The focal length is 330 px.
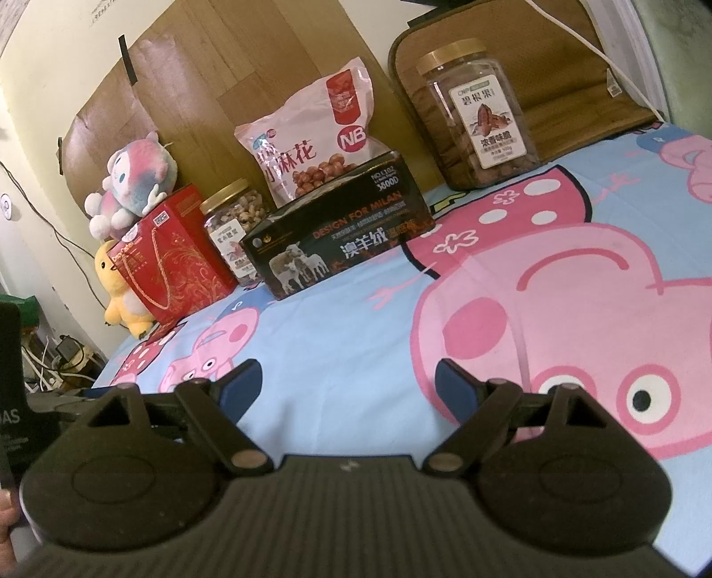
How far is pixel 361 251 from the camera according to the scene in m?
0.348

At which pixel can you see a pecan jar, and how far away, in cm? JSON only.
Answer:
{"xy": [479, 115], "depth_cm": 30.5}

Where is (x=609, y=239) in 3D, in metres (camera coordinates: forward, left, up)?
(0.174, -0.178, 0.031)

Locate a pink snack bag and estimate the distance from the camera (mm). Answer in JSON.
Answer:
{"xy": [311, 134], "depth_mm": 442}

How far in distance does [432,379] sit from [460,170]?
13.94 inches

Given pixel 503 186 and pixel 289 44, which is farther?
pixel 289 44

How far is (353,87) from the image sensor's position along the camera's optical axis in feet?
1.406

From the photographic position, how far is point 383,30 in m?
0.394

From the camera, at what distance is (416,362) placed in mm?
191

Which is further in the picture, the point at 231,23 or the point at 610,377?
the point at 231,23

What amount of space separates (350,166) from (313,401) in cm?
33.0

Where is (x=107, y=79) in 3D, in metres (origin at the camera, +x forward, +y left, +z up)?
(0.454, 0.506, 0.432)

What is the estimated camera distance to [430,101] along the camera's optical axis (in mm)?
432

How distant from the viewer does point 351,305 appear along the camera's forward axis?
28.7cm

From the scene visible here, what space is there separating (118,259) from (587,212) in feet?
2.266

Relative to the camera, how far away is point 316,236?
0.342 m

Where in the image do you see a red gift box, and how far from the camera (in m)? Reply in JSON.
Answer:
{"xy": [178, 253], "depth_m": 0.495}

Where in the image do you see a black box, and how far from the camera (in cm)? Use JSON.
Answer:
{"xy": [338, 236], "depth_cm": 34.1}

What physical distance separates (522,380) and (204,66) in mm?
617

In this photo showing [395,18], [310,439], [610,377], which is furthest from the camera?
[395,18]

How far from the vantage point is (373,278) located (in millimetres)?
305

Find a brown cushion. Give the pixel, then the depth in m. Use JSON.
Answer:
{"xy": [556, 53], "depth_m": 0.340}
